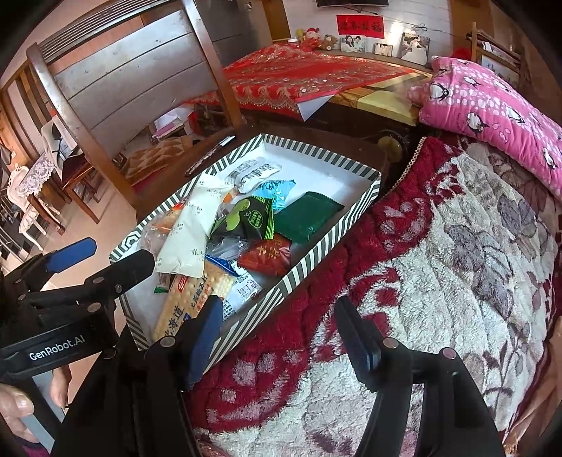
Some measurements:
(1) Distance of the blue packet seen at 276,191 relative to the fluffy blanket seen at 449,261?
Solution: About 22.4 cm.
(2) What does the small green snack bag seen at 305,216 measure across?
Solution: About 4.0 cm.
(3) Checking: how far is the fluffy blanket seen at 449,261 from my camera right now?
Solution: About 18.7 cm.
